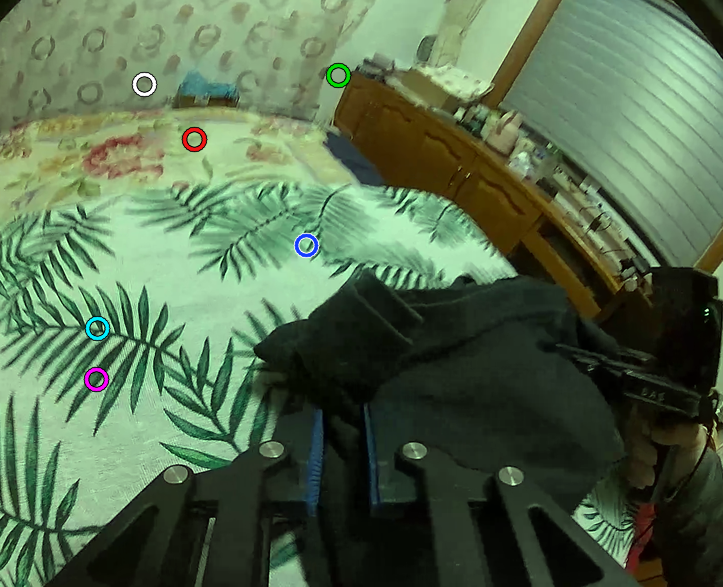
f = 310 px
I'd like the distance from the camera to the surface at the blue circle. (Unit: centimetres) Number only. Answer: 21.0
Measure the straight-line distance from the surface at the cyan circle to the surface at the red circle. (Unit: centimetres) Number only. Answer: 88.6
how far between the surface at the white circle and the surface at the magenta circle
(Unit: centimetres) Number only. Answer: 177.6
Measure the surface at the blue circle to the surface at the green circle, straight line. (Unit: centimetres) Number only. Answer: 191.9
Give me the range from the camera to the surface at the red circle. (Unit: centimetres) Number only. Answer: 75.9
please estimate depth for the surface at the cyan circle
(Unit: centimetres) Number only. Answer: 11.0
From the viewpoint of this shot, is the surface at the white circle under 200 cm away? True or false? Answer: true
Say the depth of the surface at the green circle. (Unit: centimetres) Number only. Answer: 159.6
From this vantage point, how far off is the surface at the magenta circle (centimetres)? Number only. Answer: 9.7
